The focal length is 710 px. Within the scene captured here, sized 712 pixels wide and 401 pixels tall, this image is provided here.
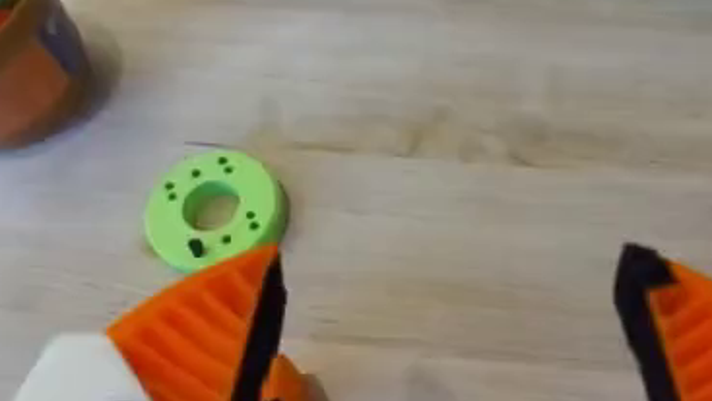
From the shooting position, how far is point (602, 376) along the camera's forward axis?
1.297 ft

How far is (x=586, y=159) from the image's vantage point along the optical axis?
0.47 meters

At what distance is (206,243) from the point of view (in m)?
0.46

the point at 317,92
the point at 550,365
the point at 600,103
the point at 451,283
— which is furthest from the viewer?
the point at 317,92

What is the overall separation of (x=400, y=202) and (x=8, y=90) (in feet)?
0.87

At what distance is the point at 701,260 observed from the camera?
41.8cm

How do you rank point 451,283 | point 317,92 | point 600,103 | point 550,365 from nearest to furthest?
point 550,365, point 451,283, point 600,103, point 317,92

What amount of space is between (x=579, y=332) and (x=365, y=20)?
0.960 feet

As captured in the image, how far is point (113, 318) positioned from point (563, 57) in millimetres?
357

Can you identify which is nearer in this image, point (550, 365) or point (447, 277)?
point (550, 365)

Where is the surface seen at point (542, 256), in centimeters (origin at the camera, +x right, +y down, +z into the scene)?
(11.8, 3.6, 43.8)

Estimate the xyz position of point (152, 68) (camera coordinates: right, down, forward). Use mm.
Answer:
(-152, -100, 568)

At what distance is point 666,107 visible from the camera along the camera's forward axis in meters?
0.48

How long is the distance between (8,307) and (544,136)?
1.210 ft

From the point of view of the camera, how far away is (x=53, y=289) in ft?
1.59

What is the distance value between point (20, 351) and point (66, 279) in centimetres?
5.1

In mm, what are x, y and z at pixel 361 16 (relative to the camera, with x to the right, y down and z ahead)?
(6, -143, 562)

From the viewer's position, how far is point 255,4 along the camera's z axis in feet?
1.92

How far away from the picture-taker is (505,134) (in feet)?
1.60

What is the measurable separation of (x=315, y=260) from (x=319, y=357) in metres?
0.07

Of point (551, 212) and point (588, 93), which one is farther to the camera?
point (588, 93)

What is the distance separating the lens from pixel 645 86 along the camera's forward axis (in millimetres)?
488

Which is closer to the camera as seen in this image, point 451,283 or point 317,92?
point 451,283
